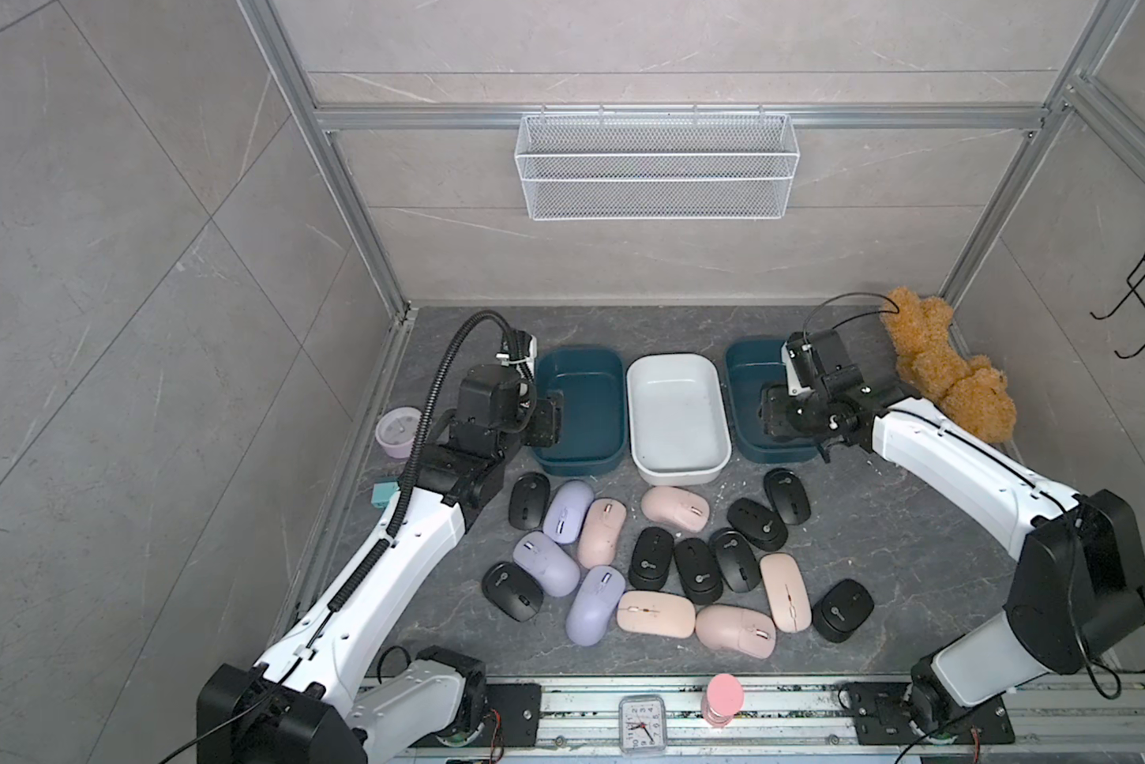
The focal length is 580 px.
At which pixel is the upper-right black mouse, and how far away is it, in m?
(756, 526), 0.899 m
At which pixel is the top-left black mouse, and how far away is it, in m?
(529, 498), 0.922 m
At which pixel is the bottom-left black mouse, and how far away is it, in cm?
(519, 596), 82.7 cm
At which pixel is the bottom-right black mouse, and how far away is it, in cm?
(841, 606), 81.7 cm
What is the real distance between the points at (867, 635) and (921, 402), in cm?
41.1
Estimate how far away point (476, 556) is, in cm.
88.9
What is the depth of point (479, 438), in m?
0.59
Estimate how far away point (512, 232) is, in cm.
113.4
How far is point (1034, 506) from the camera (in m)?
0.47
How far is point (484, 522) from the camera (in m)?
0.92
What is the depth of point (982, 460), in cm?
52.1
